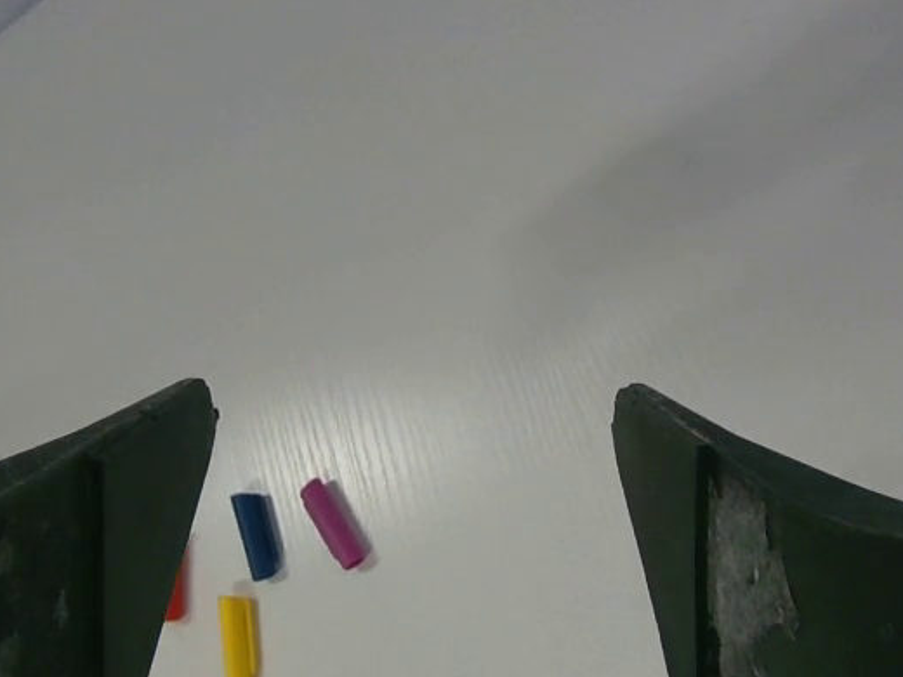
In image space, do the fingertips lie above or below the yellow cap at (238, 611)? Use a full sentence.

The fingertips appear above the yellow cap at (238, 611) in the frame.

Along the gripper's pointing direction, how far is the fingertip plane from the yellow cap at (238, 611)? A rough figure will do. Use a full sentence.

For the fingertips to be even with the yellow cap at (238, 611), the arm must advance 1 cm.

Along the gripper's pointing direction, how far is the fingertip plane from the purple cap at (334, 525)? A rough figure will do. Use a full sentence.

For the fingertips to be even with the purple cap at (334, 525), the arm must advance 4 cm.

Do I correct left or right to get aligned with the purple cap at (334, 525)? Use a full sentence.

With respect to the fingers, the purple cap at (334, 525) is located on the left.

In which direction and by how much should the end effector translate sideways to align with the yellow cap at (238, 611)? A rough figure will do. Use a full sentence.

Measured left/right from the fingertips, the yellow cap at (238, 611) sits 9 cm left.

